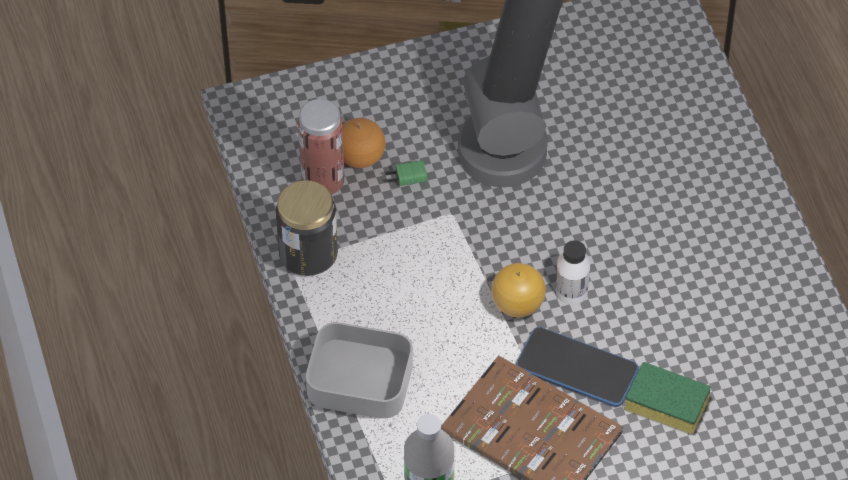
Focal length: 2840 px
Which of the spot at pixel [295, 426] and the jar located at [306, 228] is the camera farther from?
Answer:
The spot at pixel [295, 426].
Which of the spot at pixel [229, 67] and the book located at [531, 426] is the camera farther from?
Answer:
The spot at pixel [229, 67].
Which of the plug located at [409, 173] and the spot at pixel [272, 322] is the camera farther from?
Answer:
The spot at pixel [272, 322].
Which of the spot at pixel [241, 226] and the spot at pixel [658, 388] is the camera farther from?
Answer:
The spot at pixel [241, 226].
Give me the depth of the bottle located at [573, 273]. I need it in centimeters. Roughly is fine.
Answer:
379 cm.
